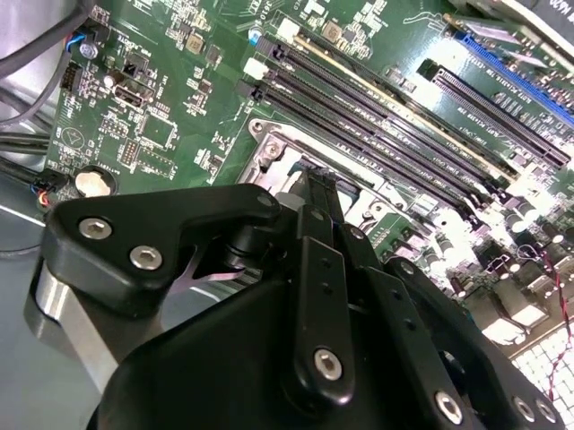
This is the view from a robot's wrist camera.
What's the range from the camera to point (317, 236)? 108 millimeters
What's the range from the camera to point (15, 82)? 193 millimeters
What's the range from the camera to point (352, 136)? 184 millimeters
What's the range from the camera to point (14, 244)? 199 millimeters
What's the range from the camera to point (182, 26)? 161 millimeters
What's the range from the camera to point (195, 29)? 163 millimeters
